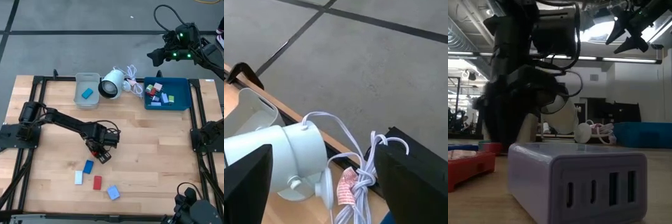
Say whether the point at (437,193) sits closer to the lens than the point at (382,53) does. yes
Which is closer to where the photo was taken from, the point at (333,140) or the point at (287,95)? point at (333,140)
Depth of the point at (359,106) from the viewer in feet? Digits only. 5.1
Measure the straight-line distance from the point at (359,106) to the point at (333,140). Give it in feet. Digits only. 3.6
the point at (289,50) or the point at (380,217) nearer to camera point at (380,217)
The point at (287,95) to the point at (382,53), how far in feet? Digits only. 2.5
